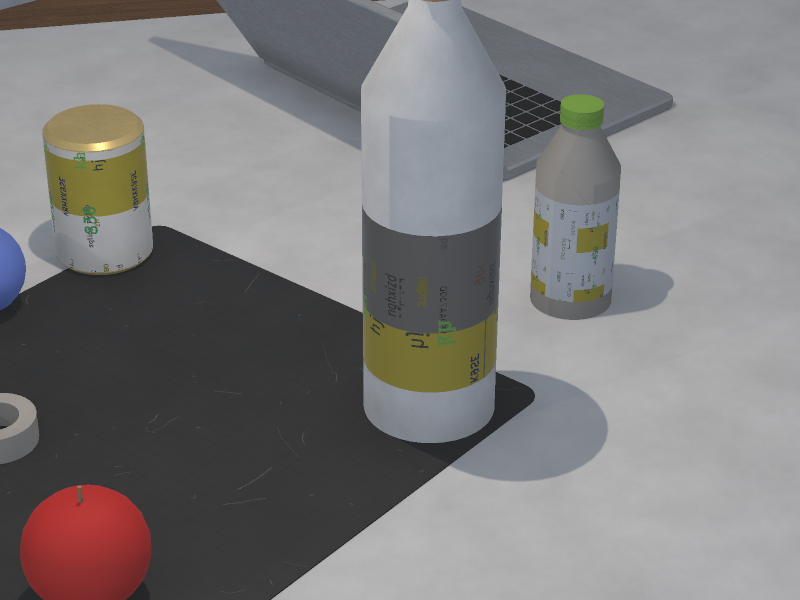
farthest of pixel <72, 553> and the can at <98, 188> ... The can at <98, 188>.
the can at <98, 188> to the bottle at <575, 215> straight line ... 35 cm.
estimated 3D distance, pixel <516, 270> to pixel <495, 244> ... 24 cm.
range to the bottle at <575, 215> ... 128 cm.
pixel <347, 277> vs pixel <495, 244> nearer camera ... Pixel <495, 244>.
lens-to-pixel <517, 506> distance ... 114 cm.
